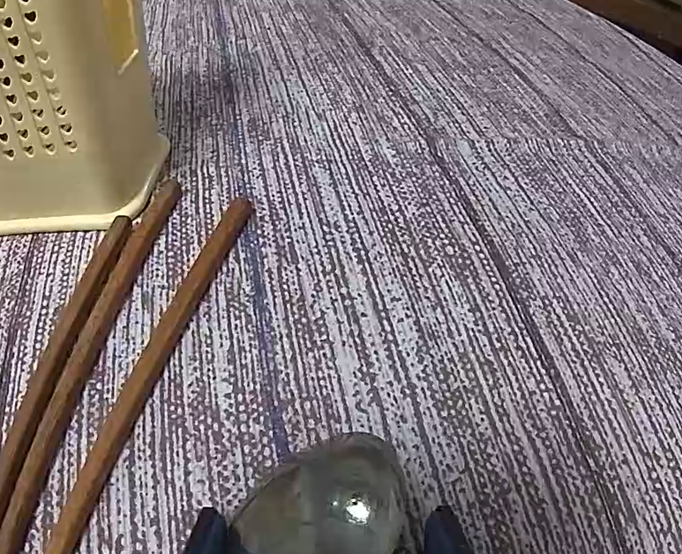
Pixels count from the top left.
- the spoon at 324,520 further from lens than point 325,168
- No.
- point 583,158 further than 500 millimetres from cam
- No.
- In this photo, does point 120,508 lie less than 200 millimetres from the point the shot was taken from?
- Yes.
- From the camera, how far is point 254,355? A rough figure will do.
- 152 millimetres.
- Which of point 457,404 and point 109,259 is at the front, depth-wise?
- Point 457,404.
- Estimate the distance from the camera to point 386,78. A rough figure will do.
- 277 millimetres.
- How far is the spoon at 324,520 to point 120,508? A rough figure will do.
- 55 millimetres.
